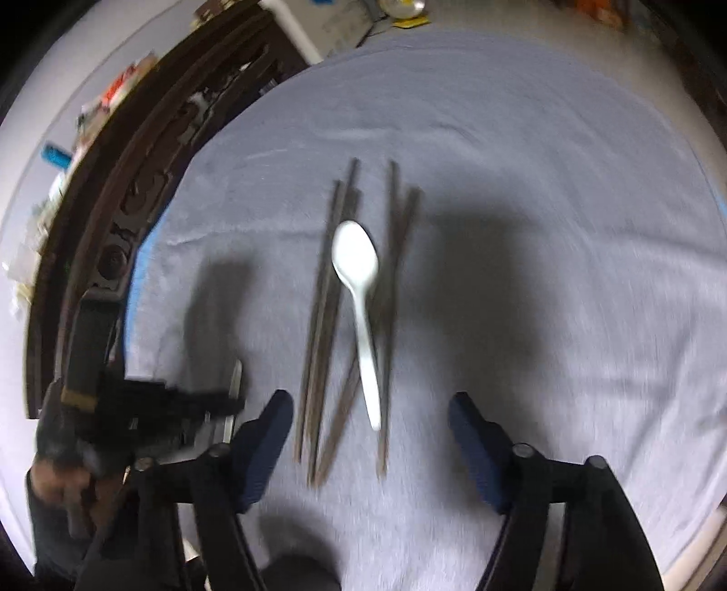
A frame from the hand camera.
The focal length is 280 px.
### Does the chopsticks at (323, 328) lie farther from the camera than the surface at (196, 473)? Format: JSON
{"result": true}

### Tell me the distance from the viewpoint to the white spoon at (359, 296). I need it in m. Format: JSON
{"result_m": 0.201}

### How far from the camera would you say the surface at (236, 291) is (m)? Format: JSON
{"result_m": 0.250}

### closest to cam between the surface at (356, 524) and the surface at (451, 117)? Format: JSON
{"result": "surface at (356, 524)"}

